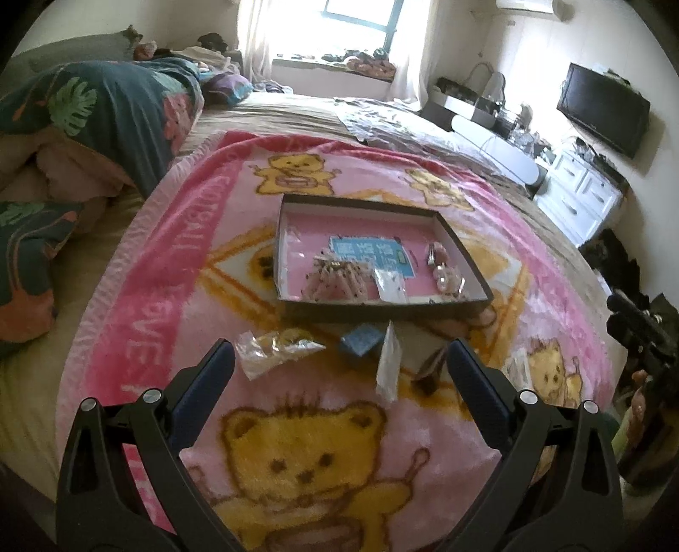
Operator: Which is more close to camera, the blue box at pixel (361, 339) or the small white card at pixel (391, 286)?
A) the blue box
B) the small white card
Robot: A
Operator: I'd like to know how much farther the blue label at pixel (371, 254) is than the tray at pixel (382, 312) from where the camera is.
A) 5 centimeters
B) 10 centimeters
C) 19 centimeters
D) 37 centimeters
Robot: B
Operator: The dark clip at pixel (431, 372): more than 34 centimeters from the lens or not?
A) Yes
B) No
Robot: B
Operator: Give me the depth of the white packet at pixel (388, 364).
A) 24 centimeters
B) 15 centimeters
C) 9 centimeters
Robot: A
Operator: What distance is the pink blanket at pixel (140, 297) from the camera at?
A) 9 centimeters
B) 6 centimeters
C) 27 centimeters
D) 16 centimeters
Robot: C
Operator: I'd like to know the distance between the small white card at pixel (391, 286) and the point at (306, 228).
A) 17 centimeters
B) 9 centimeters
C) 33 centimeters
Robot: A
